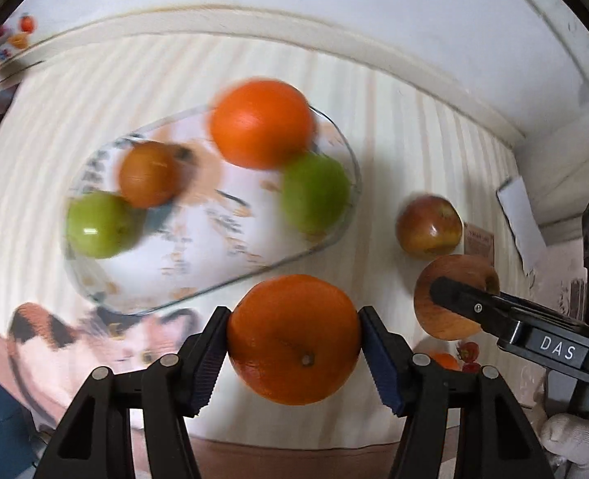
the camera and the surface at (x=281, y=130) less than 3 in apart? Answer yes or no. no
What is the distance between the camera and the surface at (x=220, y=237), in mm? about 203 mm
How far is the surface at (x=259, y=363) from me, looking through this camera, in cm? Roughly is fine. about 9 cm
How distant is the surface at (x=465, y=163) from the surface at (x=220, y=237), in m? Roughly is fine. about 0.34 m
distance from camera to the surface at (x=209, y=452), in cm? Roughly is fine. about 17 cm
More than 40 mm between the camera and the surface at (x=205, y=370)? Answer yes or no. yes
